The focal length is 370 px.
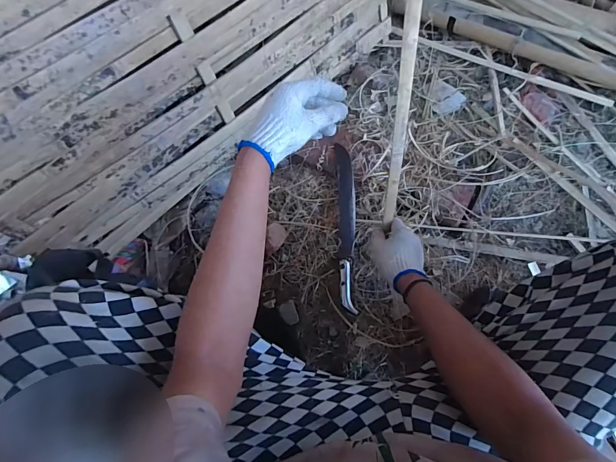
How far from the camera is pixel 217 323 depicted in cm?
41.1

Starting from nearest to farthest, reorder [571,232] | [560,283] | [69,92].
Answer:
1. [560,283]
2. [69,92]
3. [571,232]

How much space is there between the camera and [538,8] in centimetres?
95.1

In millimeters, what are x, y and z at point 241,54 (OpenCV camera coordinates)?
(-130, -356, 755)

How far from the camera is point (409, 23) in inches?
17.51

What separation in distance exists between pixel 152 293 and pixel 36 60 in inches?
14.43

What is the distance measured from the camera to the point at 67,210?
71.0cm

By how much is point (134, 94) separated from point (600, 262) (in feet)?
2.43

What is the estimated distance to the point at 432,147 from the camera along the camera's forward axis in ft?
2.79

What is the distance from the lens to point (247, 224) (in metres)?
0.44

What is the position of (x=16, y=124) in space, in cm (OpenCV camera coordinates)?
(-41.9, -15.6, 58.1)

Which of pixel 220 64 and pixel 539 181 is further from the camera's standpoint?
pixel 539 181

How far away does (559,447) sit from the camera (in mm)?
322

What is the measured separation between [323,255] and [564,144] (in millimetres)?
668

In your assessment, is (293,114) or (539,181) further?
(539,181)

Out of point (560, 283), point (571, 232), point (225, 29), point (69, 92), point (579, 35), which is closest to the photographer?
point (560, 283)

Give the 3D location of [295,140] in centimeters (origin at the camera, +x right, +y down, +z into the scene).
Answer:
(-1.3, -11.2, 45.5)

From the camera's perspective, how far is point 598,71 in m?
0.84

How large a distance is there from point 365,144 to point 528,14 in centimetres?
60.6

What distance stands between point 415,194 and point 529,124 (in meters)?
0.39

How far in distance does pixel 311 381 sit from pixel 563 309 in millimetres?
325

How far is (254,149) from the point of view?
43.7 cm
